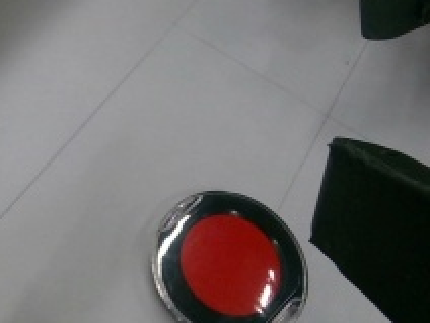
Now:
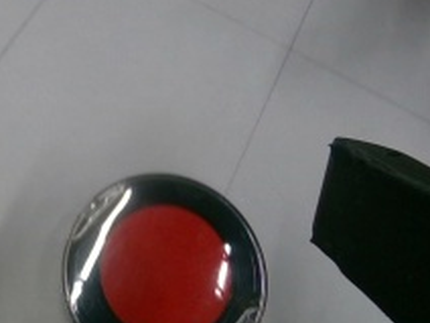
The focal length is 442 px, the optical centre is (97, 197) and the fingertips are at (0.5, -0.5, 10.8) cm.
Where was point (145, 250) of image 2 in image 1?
[215, 245]
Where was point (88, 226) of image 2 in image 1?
[172, 223]
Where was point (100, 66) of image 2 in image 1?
[180, 113]
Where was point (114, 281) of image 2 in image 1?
[191, 264]
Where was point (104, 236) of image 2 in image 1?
[184, 231]
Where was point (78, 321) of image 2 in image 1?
[162, 290]
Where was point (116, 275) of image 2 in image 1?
[192, 260]
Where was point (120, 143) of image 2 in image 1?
[195, 168]
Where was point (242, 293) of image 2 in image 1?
[289, 285]
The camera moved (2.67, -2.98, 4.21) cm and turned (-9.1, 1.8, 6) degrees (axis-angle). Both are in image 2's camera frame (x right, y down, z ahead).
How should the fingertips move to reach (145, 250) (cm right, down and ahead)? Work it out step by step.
Same point in image 1: (215, 245)
Lens distortion: small
Corrected for the turn = (215, 245) rotated by (9.1, -1.8, -6) degrees = (201, 163)
Shift in y = 163 - 250 = -87 px
Pixels from centre = 163 - 197 = -34 px
Depth = (focal length · move down - pixels from centre · move ahead) / shift = (442 · (-2.98) - (-34) · 4.21) / (-87) = (-1317.16 - (-143.14)) / (-87) = -1174.02 / (-87) = 13.5 cm
Right of the camera = (x - centre x) · depth / focal length = (145 - 97) · 13.5 / 442 = 1.5 cm
Down from the camera = (y - centre y) · depth / focal length = (250 - 197) · 13.5 / 442 = 1.6 cm
From the fingertips = (right, down, depth) - fingertips = (1.5, 1.6, 13.5) - (0.5, -0.5, 10.8) = (1.0, 2.1, 2.7) cm
Is that point where the fingertips would close? no
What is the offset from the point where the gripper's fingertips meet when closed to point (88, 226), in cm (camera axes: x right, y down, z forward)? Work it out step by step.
Same point in image 1: (172, 223)
Lens distortion: small
Corrected for the turn = (172, 223) rotated by (9.1, -1.8, -6) degrees = (157, 146)
Shift in y = 146 - 226 = -80 px
Pixels from centre = 146 - 197 = -51 px
Depth = (focal length · move down - pixels from centre · move ahead) / shift = (442 · (-2.98) - (-51) · 4.21) / (-80) = (-1317.16 - (-214.71)) / (-80) = -1102.45 / (-80) = 13.8 cm
Right of the camera = (x - centre x) · depth / focal length = (88 - 97) · 13.8 / 442 = -0.3 cm
Down from the camera = (y - centre y) · depth / focal length = (226 - 197) · 13.8 / 442 = 0.9 cm
From the fingertips = (right, down, depth) - fingertips = (-0.3, 0.9, 13.8) - (0.5, -0.5, 10.8) = (-0.8, 1.4, 3.0) cm
Is that point where the fingertips would close? no
